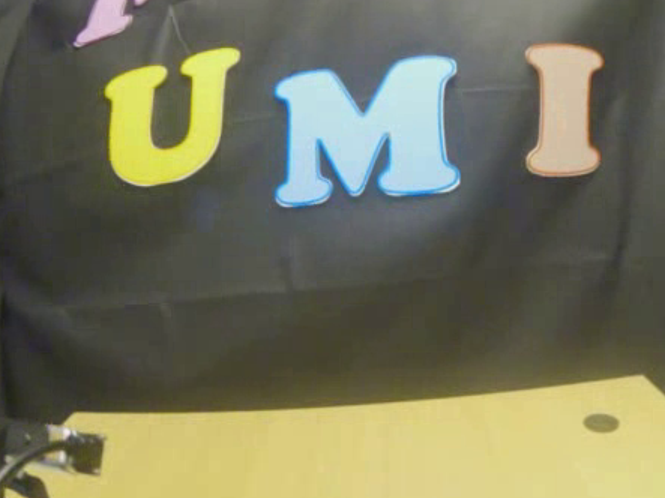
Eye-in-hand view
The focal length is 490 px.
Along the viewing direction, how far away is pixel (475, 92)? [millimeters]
878 mm

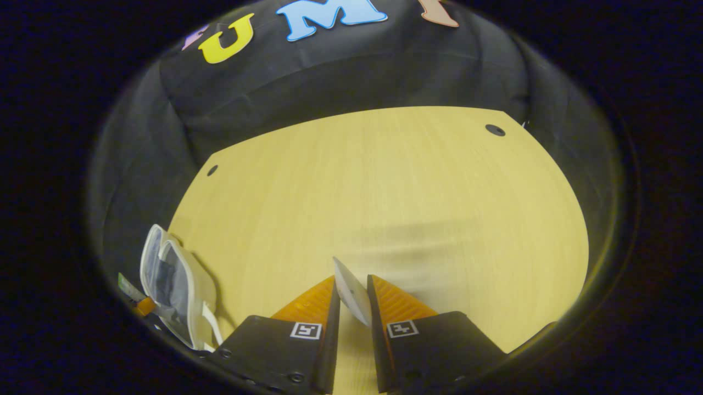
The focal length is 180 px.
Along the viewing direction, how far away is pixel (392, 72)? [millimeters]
420 mm

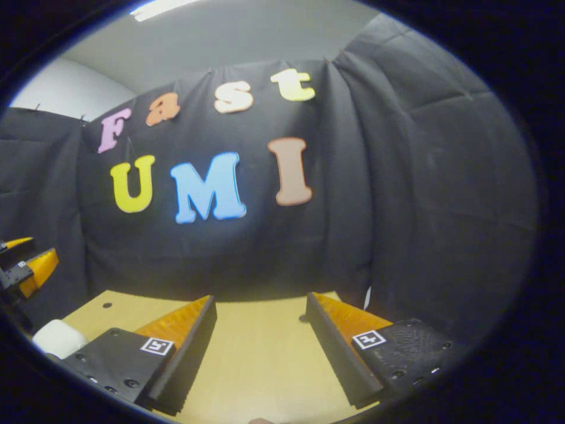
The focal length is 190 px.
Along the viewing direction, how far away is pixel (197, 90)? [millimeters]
752 mm

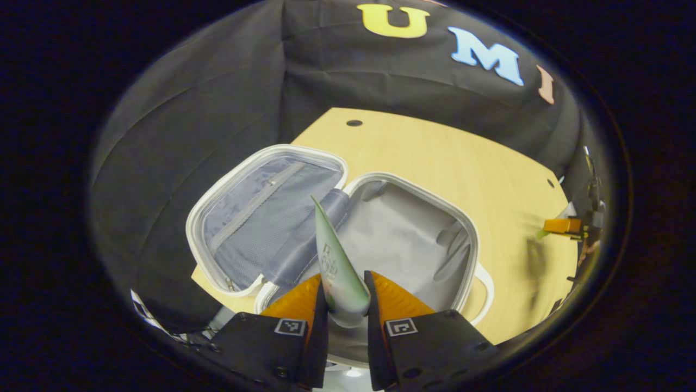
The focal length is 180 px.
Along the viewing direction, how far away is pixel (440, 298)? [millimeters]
191 mm

